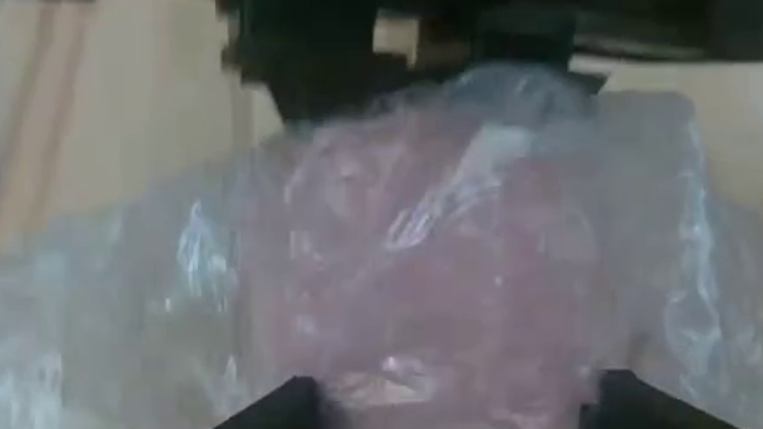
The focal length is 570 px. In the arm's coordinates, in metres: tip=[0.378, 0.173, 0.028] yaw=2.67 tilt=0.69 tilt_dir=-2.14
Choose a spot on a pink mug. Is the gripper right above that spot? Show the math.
Pink mug: at (440, 303)
Going straight down, the gripper lands at: (451, 394)
Gap right in the image: about -0.004 m
Gap up in the image: about 0.014 m
Image right, in the arm's axes = (cos(yaw), sin(yaw)) = (cos(2.67), sin(2.67)) = (-0.891, 0.454)
Image up, in the arm's axes = (-sin(yaw), cos(yaw)) = (-0.454, -0.891)
Move = gap right * image right + gap up * image up = -0.004 * (-0.891, 0.454) + 0.014 * (-0.454, -0.891) = (-0.003, -0.014) m
Target = tip + move = (0.378, 0.173) + (-0.003, -0.014) = (0.375, 0.159) m
Distance to move = sqrt((-0.003)^2 + (-0.014)^2) = 0.014 m
Lined up (within 0.02 m)? 0.014 < 0.02, so yes
